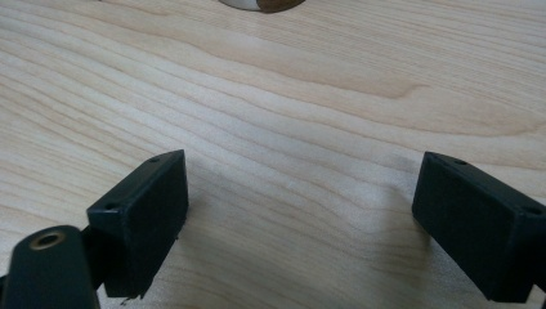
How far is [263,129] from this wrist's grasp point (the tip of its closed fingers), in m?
0.022

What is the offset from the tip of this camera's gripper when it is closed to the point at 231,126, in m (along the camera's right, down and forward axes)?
(-0.026, -0.018, 0.006)

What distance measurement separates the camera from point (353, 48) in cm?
13.9

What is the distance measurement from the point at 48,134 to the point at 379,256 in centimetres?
14.0

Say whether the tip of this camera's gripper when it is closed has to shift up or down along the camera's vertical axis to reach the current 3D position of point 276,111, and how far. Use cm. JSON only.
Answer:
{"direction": "up", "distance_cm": 2.5}

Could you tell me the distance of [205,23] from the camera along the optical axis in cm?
14.8

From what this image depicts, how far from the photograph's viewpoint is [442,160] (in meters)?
0.079

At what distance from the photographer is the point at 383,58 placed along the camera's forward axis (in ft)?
0.445

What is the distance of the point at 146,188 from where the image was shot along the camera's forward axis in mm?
67

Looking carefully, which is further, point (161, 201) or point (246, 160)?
point (246, 160)

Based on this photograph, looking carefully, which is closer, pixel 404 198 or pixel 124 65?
pixel 404 198

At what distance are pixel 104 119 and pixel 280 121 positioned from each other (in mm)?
76

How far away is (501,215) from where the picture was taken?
60 mm

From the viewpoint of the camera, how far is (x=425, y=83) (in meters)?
0.129

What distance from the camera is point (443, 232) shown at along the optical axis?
0.251 ft

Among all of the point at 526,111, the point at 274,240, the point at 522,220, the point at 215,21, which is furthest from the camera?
the point at 215,21

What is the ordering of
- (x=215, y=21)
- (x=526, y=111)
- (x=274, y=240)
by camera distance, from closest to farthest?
1. (x=274, y=240)
2. (x=526, y=111)
3. (x=215, y=21)

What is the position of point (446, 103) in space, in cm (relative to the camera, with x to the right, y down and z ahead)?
(7.7, -2.2, 12.3)

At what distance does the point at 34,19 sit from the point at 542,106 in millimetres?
254

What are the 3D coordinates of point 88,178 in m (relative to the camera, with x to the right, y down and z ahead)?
(-0.072, 0.009, 0.109)

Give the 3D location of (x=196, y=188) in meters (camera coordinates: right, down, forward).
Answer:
(-0.029, 0.013, 0.107)

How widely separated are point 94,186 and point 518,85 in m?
0.188

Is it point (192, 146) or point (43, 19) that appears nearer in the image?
point (192, 146)

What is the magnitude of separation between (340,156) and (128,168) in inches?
3.33

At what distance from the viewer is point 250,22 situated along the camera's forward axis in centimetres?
14.8

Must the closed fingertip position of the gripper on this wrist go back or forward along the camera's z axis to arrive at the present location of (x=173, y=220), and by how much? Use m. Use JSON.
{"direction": "back", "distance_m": 0.032}

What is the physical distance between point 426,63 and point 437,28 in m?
0.027
